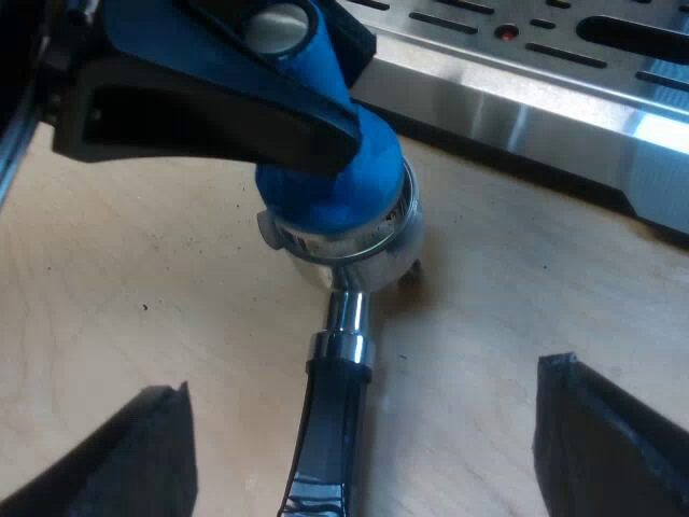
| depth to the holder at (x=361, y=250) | 23.3 centimeters |
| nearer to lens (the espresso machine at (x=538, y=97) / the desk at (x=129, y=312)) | The espresso machine |
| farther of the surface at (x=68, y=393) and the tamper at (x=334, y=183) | The surface at (x=68, y=393) |
